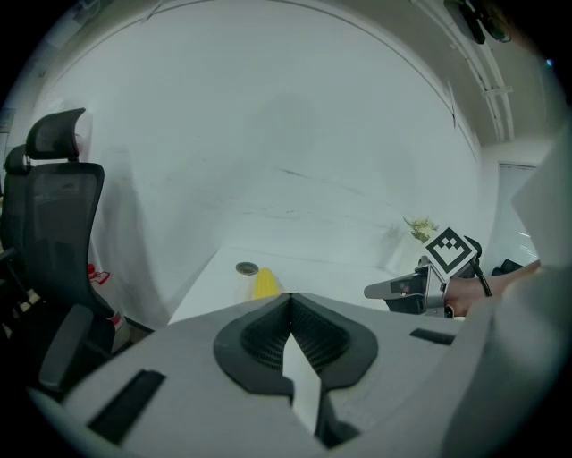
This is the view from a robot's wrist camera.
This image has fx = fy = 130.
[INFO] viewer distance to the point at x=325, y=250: 55.0 cm
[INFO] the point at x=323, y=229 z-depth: 52.4 cm
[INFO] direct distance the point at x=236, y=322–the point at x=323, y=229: 49.5 cm
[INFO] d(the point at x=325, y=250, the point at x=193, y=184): 56.8 cm
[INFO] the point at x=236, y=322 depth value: 6.2 cm
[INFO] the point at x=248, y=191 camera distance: 44.5 cm
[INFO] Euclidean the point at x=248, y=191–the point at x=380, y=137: 61.9 cm
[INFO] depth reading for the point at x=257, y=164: 42.7 cm
